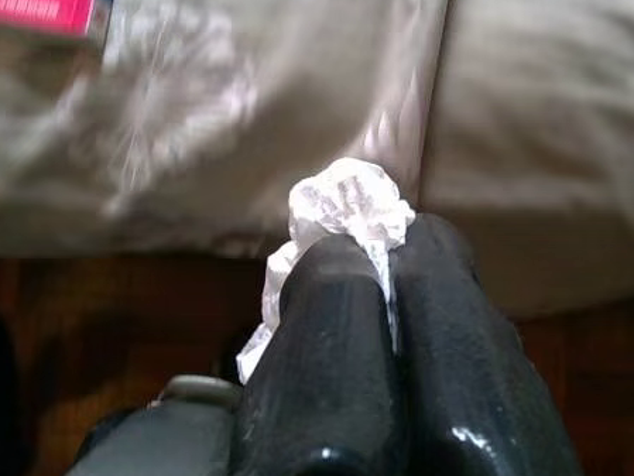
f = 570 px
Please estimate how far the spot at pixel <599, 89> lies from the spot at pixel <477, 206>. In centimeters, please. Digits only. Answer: 8.0
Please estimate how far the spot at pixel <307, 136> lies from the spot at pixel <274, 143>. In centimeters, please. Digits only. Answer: 1.6
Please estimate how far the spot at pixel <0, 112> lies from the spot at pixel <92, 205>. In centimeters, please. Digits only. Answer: 5.8
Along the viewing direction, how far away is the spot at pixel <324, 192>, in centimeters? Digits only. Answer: 10.4
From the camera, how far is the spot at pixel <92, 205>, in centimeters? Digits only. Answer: 29.5
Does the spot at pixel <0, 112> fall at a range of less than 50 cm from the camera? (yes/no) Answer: Yes
